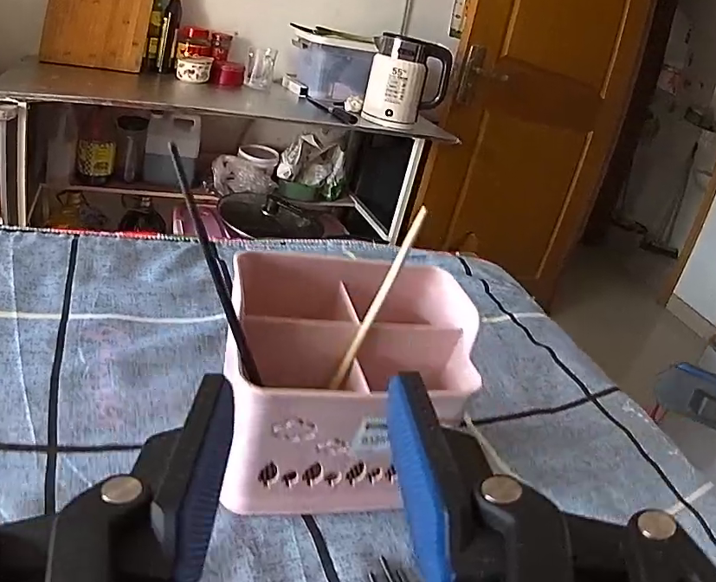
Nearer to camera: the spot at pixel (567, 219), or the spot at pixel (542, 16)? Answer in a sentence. The spot at pixel (542, 16) is closer to the camera.
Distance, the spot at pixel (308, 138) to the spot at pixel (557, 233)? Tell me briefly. 1.05 m
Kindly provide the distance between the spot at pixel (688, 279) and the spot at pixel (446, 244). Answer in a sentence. That's roughly 1.83 m.
